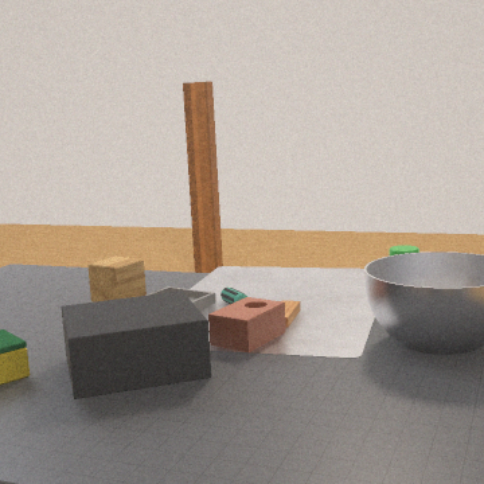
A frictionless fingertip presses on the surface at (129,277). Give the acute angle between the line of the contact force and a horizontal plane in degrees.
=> Roughly 0 degrees.
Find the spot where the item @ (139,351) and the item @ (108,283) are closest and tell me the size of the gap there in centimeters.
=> Roughly 16.7 centimetres.
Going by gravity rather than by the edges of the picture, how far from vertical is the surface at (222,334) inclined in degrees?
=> Roughly 0 degrees.
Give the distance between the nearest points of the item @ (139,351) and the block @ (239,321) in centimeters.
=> Roughly 2.0 centimetres.
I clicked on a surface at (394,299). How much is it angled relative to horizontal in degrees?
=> Roughly 86 degrees.
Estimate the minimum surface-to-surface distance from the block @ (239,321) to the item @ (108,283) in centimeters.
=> Roughly 18.9 centimetres.
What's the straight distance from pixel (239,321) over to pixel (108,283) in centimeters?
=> Roughly 25.2 centimetres.
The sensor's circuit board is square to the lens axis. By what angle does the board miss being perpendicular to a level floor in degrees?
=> Roughly 11 degrees.
